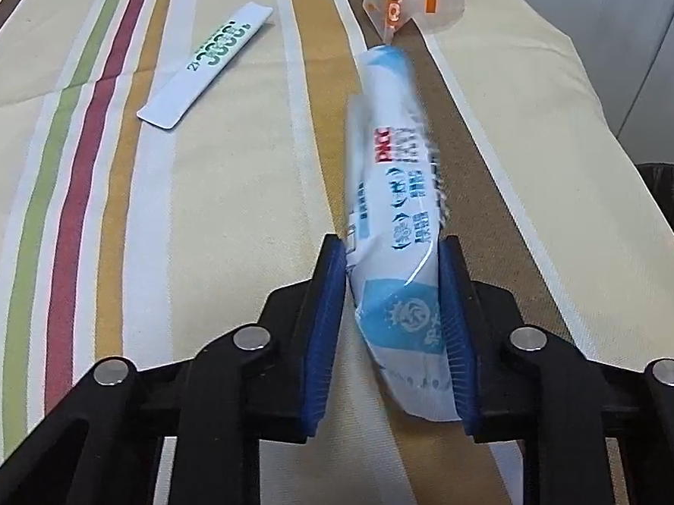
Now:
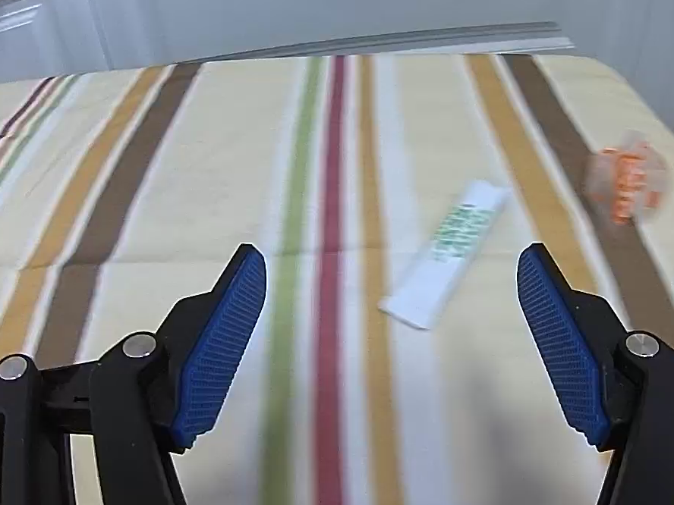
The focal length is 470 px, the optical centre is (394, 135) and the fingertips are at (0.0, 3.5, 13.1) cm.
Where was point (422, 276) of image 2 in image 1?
[175, 83]
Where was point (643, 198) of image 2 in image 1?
[419, 2]
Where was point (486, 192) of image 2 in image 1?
[252, 10]
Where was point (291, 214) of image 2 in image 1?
[85, 57]
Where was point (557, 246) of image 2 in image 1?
[326, 54]
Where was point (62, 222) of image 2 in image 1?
out of view
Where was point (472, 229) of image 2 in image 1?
[230, 41]
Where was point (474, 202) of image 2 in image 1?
[238, 19]
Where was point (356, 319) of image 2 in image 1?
[112, 128]
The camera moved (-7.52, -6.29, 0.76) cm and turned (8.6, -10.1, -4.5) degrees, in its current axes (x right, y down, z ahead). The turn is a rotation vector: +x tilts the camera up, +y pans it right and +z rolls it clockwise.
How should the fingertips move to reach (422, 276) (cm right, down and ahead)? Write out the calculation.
In image 1: (175, 83)
Lens distortion: too large to triangulate
Depth: about 20.7 cm
Right of the camera: about 1.3 cm
Down from the camera: about 6.4 cm
From the fingertips = (right, down, depth) - fingertips = (1.3, 6.4, 20.7) - (0.0, 3.5, 13.1) = (1.3, 2.9, 7.6) cm
Between the fingers? no
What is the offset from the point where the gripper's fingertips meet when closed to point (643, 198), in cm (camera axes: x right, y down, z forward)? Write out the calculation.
In image 1: (419, 2)
Lens distortion: too large to triangulate
Depth: about 21.9 cm
Right of the camera: about 13.0 cm
Down from the camera: about 3.3 cm
From the fingertips = (right, down, depth) - fingertips = (13.0, 3.3, 21.9) - (0.0, 3.5, 13.1) = (13.0, -0.2, 8.8) cm
Between the fingers? no
